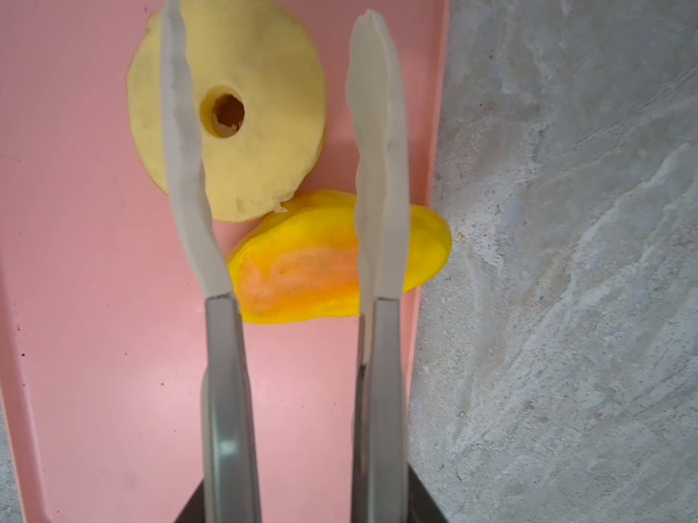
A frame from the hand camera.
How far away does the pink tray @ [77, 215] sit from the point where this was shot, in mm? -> 190
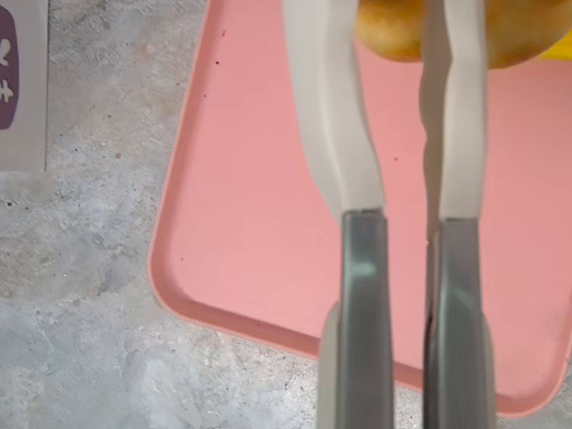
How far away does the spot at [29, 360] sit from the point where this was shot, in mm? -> 393
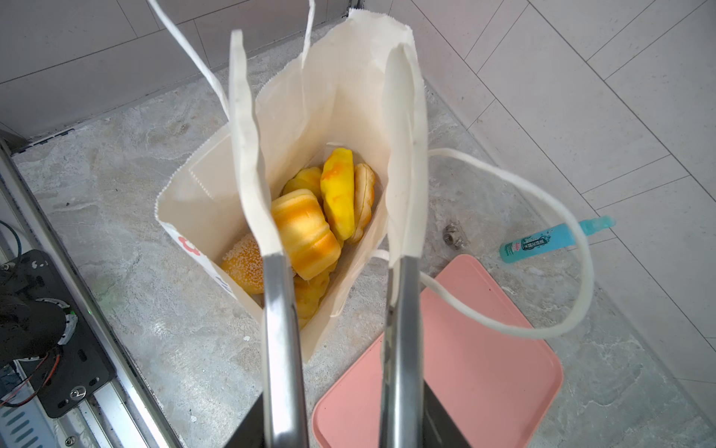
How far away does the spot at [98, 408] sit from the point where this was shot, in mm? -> 321
